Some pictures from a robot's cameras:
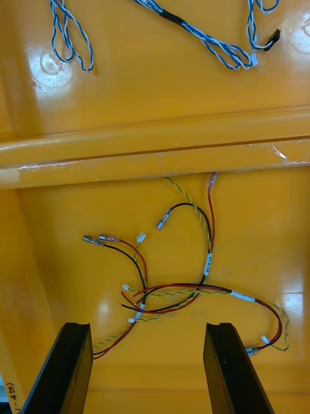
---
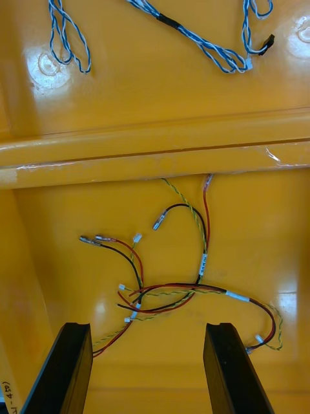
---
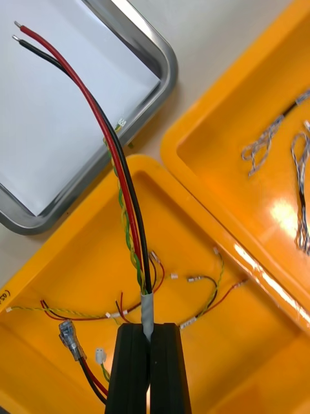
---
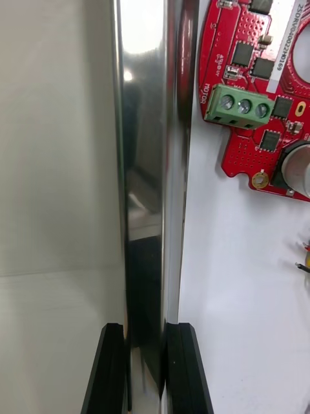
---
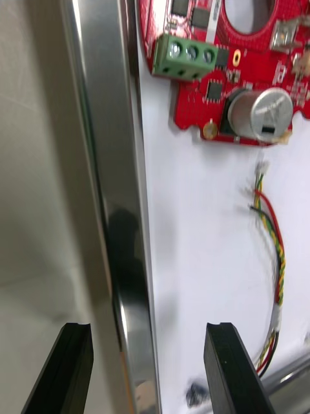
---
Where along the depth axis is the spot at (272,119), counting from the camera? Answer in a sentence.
The spot at (272,119) has a depth from the camera of 8.2 centimetres.
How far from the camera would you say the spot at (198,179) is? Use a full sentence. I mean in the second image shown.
The distance from the camera to the spot at (198,179) comes out to 22.8 centimetres.
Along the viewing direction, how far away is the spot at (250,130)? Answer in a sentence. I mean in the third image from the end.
In camera coordinates, the spot at (250,130) has a depth of 29.2 centimetres.
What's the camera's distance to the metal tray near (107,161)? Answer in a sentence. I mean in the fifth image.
The estimated depth of the metal tray near (107,161) from the camera is 6.0 centimetres.
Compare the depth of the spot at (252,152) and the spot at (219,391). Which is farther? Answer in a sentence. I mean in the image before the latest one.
As for the spot at (252,152) and the spot at (219,391), the farther away is the spot at (219,391).
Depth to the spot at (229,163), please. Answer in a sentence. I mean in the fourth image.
The camera is separated from the spot at (229,163) by 9.5 centimetres.
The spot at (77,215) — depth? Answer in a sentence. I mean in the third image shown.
In camera coordinates, the spot at (77,215) has a depth of 24.1 centimetres.
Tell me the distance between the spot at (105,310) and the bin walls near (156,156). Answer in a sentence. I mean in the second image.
The Euclidean distance from the spot at (105,310) to the bin walls near (156,156) measures 19.3 centimetres.
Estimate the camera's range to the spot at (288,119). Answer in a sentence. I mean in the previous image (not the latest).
Measured from the camera, the spot at (288,119) is 9.2 centimetres away.
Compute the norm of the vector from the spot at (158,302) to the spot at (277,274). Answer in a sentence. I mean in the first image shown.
The Euclidean distance from the spot at (158,302) to the spot at (277,274) measures 12.2 centimetres.
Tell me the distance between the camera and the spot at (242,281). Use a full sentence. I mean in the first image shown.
The distance from the camera to the spot at (242,281) comes out to 25.2 centimetres.
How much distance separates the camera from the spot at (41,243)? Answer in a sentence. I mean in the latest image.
The spot at (41,243) appears at a camera distance of 9.2 centimetres.
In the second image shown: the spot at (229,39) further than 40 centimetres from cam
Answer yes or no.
No.
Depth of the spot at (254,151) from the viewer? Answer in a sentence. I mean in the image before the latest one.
The camera sees the spot at (254,151) at a depth of 9.4 centimetres.
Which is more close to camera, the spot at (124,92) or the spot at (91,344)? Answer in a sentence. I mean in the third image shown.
The spot at (124,92) and the spot at (91,344) differ in depth, and the closer of them is the spot at (124,92).
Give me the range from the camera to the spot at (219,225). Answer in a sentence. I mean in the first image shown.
The estimated depth of the spot at (219,225) from the camera is 23.7 centimetres.
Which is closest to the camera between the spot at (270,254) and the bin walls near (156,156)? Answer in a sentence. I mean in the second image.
Of the spot at (270,254) and the bin walls near (156,156), the camera is closer to the bin walls near (156,156).
